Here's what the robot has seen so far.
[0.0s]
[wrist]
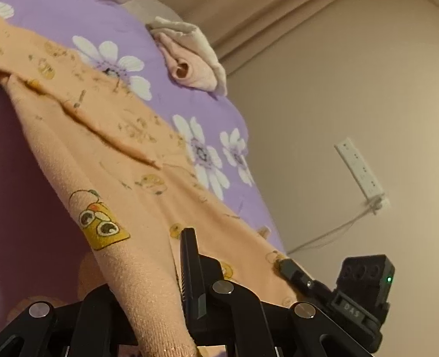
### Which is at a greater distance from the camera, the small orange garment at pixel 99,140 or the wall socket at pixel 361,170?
wall socket

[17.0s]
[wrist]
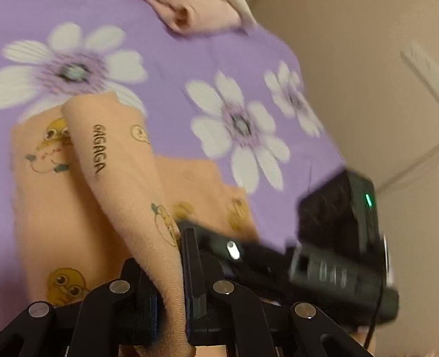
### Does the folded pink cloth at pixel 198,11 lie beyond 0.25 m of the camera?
Yes.

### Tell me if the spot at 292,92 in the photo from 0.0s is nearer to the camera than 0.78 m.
No.

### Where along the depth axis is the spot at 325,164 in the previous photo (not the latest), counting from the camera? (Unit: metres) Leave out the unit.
1.29

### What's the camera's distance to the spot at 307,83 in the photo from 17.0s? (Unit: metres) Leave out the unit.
1.17

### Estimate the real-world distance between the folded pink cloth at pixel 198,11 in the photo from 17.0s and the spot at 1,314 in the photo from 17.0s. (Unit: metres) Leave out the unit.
0.54

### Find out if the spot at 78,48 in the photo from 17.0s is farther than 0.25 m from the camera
Yes.

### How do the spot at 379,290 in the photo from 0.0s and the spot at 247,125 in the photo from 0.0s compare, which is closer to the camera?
spot at 379,290 in the photo from 0.0s

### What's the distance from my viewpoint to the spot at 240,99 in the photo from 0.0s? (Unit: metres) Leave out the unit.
1.68

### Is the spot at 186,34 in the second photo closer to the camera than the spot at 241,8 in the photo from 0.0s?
Yes.

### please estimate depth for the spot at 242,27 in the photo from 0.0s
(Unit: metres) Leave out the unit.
1.53

